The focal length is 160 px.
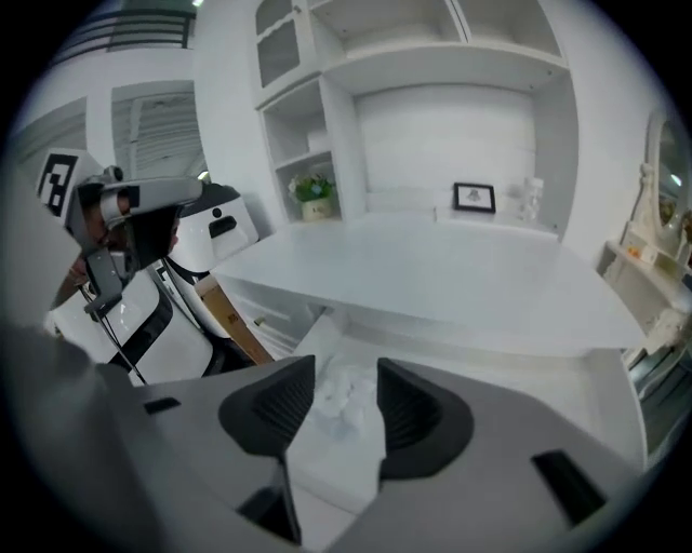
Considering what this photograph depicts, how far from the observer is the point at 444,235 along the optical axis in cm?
34.6

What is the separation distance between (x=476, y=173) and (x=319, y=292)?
68.9cm

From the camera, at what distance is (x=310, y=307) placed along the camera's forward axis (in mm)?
264

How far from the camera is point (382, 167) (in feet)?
1.935

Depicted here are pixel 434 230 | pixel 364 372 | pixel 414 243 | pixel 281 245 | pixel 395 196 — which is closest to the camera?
pixel 364 372

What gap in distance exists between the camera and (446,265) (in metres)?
0.246

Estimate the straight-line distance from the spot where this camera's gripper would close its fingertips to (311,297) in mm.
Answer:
139

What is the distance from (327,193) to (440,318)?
23.38 inches

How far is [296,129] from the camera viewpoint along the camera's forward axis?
564mm

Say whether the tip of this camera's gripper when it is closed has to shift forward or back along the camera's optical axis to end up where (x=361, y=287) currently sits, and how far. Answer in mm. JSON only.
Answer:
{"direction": "forward", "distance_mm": 124}

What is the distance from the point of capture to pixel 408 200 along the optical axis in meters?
0.610

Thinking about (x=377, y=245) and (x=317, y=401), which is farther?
(x=377, y=245)

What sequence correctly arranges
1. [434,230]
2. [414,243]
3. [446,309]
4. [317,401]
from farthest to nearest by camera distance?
[434,230], [414,243], [317,401], [446,309]

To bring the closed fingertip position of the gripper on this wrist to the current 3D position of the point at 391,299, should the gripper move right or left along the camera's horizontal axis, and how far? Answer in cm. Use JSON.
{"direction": "right", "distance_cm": 6.3}

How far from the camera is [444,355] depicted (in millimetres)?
240

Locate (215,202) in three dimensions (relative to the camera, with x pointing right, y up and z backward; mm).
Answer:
(-680, 385, -664)

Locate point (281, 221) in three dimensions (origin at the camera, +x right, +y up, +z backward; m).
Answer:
(-0.426, 0.358, -0.988)

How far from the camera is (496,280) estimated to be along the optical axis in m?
0.192

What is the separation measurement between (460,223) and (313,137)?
0.725 meters

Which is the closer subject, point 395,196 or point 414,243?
point 414,243

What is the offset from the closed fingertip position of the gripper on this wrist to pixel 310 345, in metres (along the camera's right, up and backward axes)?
(-0.048, -0.050, -0.125)

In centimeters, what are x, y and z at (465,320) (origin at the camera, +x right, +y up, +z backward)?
(12.9, -4.7, -15.1)

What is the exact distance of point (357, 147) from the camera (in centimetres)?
53.0

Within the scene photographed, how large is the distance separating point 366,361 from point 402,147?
71.5 cm

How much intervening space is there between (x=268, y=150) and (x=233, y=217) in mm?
457

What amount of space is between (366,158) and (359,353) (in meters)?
0.713

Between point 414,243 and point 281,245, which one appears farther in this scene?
point 281,245
